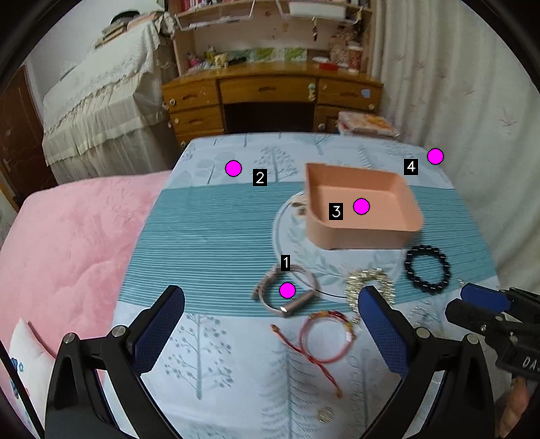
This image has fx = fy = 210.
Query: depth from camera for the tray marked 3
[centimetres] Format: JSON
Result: {"value_cm": 31.9}
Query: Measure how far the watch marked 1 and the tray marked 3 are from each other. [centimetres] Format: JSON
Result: {"value_cm": 18.8}
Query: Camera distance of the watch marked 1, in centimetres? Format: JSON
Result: {"value_cm": 24.5}
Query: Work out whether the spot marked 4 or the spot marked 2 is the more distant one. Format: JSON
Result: {"value": "spot marked 4"}
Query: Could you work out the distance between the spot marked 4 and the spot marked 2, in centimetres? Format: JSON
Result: {"value_cm": 68.1}
